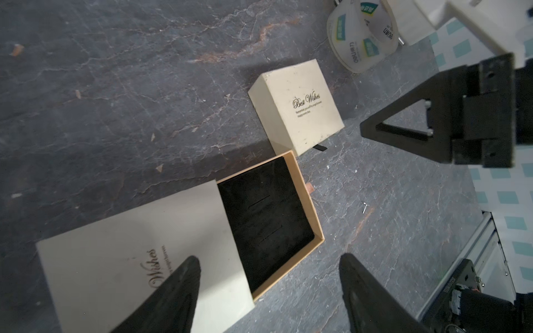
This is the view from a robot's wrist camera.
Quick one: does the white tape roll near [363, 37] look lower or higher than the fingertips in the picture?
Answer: Higher
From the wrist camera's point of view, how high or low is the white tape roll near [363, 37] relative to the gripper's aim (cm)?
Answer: Up 11.4 cm
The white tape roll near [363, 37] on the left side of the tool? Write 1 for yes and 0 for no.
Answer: 0
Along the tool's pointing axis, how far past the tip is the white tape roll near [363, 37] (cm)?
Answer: 23.3 cm
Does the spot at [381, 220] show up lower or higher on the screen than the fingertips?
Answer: Higher
